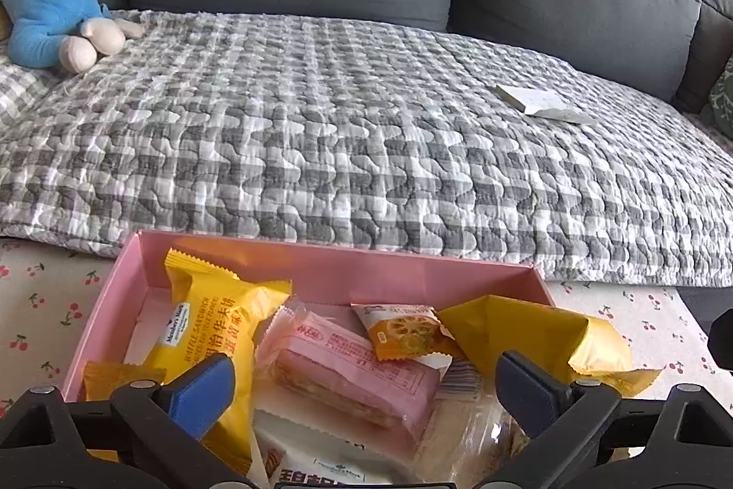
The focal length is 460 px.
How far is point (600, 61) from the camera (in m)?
0.765
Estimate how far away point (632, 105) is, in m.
0.682
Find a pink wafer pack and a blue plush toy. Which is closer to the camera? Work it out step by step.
Pink wafer pack: at (312, 356), depth ≈ 21.8 cm
Blue plush toy: at (61, 23), depth ≈ 44.6 cm
Depths: 21.8 < 44.6
Closer to the camera: pink wafer pack
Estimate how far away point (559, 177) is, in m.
0.355
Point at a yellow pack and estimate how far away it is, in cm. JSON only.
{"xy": [219, 309], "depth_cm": 21.1}
